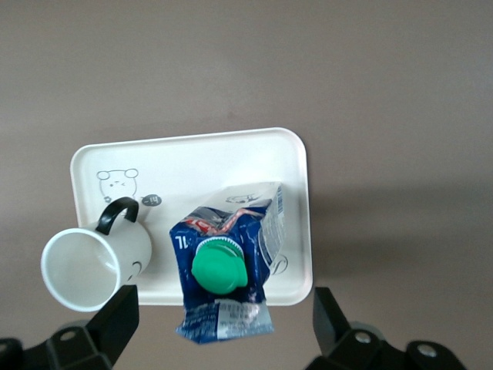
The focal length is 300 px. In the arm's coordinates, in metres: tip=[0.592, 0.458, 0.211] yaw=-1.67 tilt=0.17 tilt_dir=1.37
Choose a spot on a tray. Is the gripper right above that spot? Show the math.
Tray: pixel (170, 173)
Where the gripper would land: (233, 285)
Error right in the picture ≈ -0.124 m
Error up in the picture ≈ 0.055 m
Picture right, in the arm's axes = (cos(yaw), sin(yaw)) = (cos(-1.67), sin(-1.67)) = (-0.099, -0.995)
Picture up, in the arm's axes = (-sin(yaw), cos(yaw)) = (0.995, -0.099)
Move = error right * picture right + error up * picture up = -0.124 * (-0.099, -0.995) + 0.055 * (0.995, -0.099) = (0.067, 0.118) m
Goal = tip + move = (0.592, 0.458) + (0.067, 0.118) = (0.659, 0.576) m
Length of the move = sqrt(0.067^2 + 0.118^2) = 0.136 m
Lined up (within 0.02 m)? 0.136 >= 0.02, so no
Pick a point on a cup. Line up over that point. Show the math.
Cup: pixel (88, 261)
Where the gripper would land: (233, 285)
Error right in the picture ≈ -0.226 m
Error up in the picture ≈ -0.057 m (as if seen from straight overhead; perspective puts the point's pixel above the landing spot)
Picture right, in the arm's axes = (cos(yaw), sin(yaw)) = (cos(-1.67), sin(-1.67)) = (-0.099, -0.995)
Picture up, in the arm's axes = (-sin(yaw), cos(yaw)) = (0.995, -0.099)
Move = error right * picture right + error up * picture up = -0.226 * (-0.099, -0.995) + (-0.057) * (0.995, -0.099) = (-0.034, 0.231) m
Goal = tip + move = (0.592, 0.458) + (-0.034, 0.231) = (0.558, 0.689) m
Length of the move = sqrt((-0.034)^2 + 0.231^2) = 0.233 m
Lined up before the move (within 0.02 m)? 0.233 >= 0.02, so no
